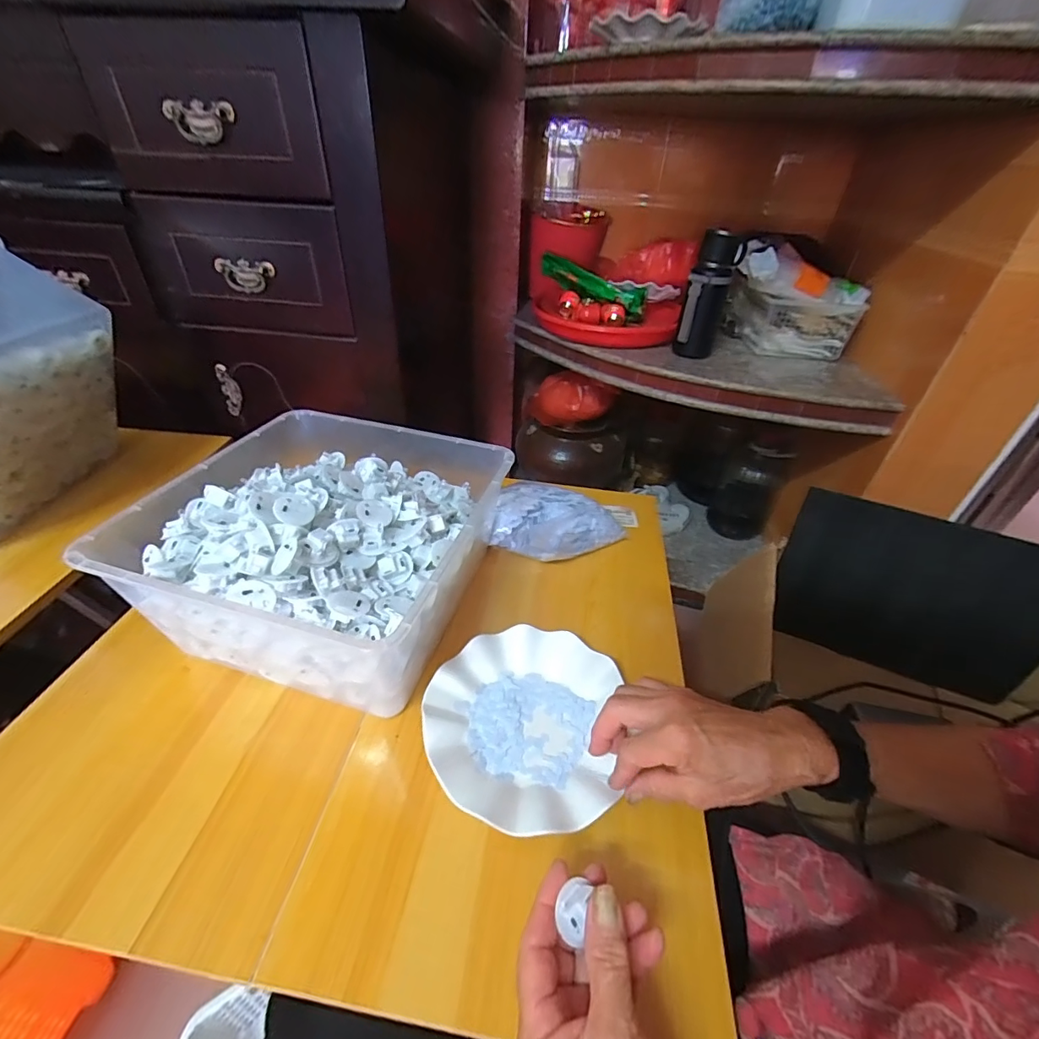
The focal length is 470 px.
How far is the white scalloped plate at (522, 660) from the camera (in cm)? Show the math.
Edges: (522, 624), (522, 838)
Actual size ≈ 19.0 cm
Size in the image = 838 − 624 = 214 px
Depth = focal length × actual size ÷ size in the image = 470 × 19.0 ÷ 214 = 41.7 cm
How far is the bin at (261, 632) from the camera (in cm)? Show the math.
Edges: (78, 538), (432, 655)
Actual size ≈ 39.9 cm
Size in the image = √((432 − 78)² + (655 − 538)²) = 373 px
Depth = focal length × actual size ÷ size in the image = 470 × 39.9 ÷ 373 = 50.3 cm
